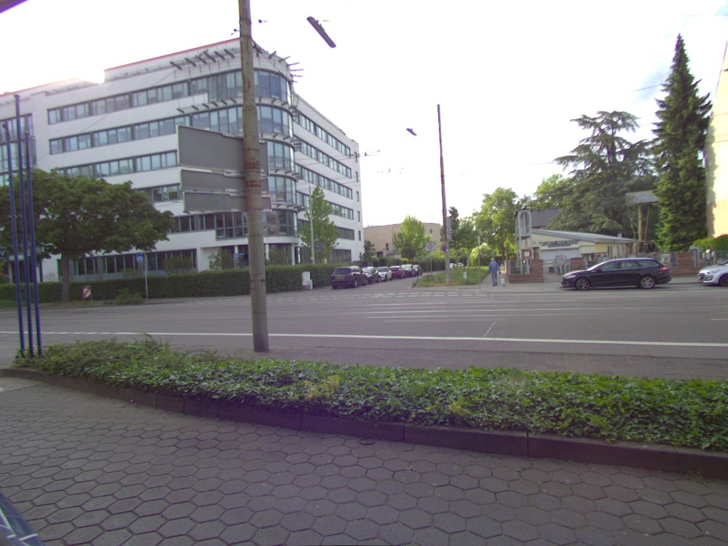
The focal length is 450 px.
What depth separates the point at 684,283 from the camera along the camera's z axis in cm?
2395

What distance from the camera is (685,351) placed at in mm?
8109

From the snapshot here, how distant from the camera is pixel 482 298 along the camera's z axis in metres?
21.4

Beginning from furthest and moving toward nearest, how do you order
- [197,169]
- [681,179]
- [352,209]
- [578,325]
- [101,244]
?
[352,209]
[681,179]
[101,244]
[578,325]
[197,169]

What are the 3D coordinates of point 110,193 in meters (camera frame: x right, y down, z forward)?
(-17.25, -5.27, 30.39)

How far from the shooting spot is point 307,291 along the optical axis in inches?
1351

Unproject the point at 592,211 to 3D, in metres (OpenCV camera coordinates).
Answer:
(34.21, -8.93, 68.98)

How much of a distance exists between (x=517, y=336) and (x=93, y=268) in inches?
1866

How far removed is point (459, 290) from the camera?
2743 centimetres

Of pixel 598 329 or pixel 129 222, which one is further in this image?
pixel 129 222

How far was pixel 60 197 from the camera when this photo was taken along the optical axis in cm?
2865

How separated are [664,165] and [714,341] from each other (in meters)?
38.2

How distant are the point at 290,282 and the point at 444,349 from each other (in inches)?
969

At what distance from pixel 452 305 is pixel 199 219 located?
1238 inches

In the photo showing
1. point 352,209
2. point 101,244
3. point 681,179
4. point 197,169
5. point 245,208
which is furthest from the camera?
point 352,209

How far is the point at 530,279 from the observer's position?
28.6m

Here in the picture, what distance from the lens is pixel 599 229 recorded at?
65.7m

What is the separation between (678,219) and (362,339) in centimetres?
3976

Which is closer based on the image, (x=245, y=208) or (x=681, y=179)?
(x=245, y=208)

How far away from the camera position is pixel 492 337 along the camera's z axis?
410 inches

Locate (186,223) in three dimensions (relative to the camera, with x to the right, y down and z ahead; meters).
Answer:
(-18.41, -4.98, 46.59)

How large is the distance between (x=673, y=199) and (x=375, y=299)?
31.4 meters

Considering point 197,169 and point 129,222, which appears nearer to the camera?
point 197,169
